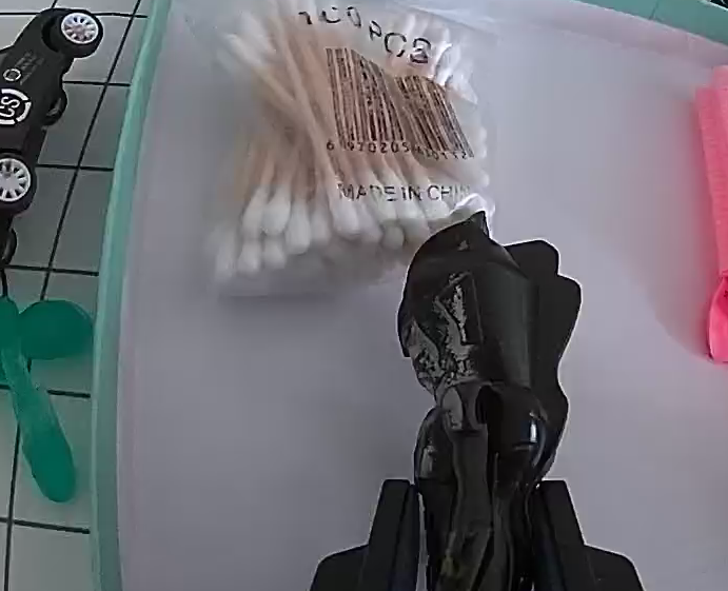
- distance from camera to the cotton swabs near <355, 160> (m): 0.129
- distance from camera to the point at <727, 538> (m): 0.143
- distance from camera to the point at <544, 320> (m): 0.114
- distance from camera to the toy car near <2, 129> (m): 0.119
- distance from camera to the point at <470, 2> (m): 0.196
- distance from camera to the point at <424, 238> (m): 0.131
